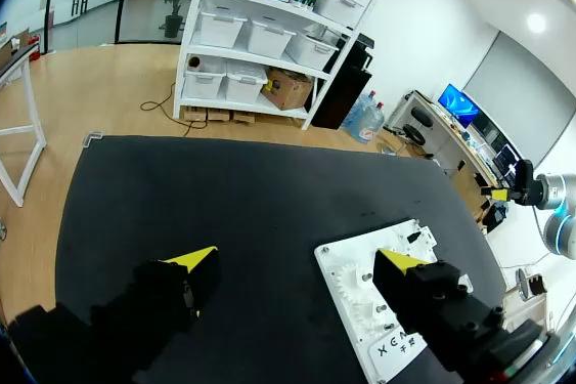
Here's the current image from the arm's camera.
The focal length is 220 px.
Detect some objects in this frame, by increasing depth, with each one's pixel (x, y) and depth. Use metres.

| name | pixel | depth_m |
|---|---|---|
| white plastic bin | [220, 27] | 1.058 |
| white plastic bin | [268, 38] | 1.181 |
| white metal shelf | [239, 51] | 1.207 |
| white plastic bin | [204, 83] | 1.302 |
| white plastic bin | [312, 52] | 1.336 |
| white plastic bin | [246, 80] | 1.391 |
| cardboard box | [193, 114] | 1.397 |
| cardboard box | [213, 114] | 1.465 |
| cardboard box | [286, 89] | 1.546 |
| cardboard box | [244, 117] | 1.572 |
| white metal shelf | [262, 105] | 1.602 |
| black headrest | [417, 113] | 2.027 |
| computer monitor | [452, 99] | 2.338 |
| white desk | [444, 140] | 2.530 |

